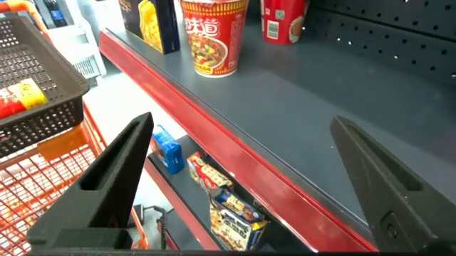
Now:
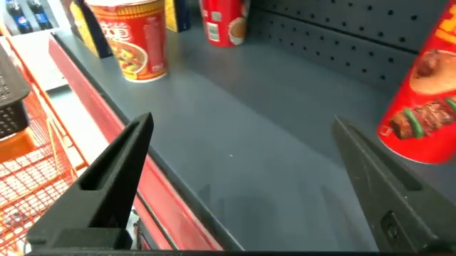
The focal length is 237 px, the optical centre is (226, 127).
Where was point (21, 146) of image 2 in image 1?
[76, 139]
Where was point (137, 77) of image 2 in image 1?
[213, 73]
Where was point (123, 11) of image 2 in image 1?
[218, 8]
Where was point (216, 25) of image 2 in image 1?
[277, 24]
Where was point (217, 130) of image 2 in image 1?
[307, 124]
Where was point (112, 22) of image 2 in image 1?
[204, 18]
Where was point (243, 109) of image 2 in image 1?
[324, 104]
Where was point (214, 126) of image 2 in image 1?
[303, 120]
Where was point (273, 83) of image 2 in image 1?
[344, 80]
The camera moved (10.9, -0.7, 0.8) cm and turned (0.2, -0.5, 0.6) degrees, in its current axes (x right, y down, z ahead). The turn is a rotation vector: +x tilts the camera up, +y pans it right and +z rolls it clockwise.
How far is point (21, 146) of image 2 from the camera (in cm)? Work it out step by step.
Same point in image 1: (76, 139)
Lens distortion: small
Corrected for the turn = (76, 139) rotated by (-0.2, 0.5, -0.6) degrees = (79, 141)
Disparity in x = 79 − 21 = 58 px
Pixels from centre = 79 − 226 = -147 px
Depth = (focal length × move right − pixels from centre × move ahead) / disparity = (237 × 10.9 − (-147) × 0.8) / 58 = (2583.3 − (-117.6)) / 58 = 2700.9 / 58 = 46.6 cm
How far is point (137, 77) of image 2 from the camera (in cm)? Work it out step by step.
Same point in image 1: (213, 73)
Lens distortion: small
Corrected for the turn = (213, 73) rotated by (-0.2, 0.5, -0.6) degrees = (215, 74)
Disparity in x = 215 − 137 = 78 px
Pixels from centre = 215 − 226 = -11 px
Depth = (focal length × move right − pixels from centre × move ahead) / disparity = (237 × 10.9 − (-11) × 0.8) / 78 = (2583.3 − (-8.8)) / 78 = 2592.1 / 78 = 33.2 cm
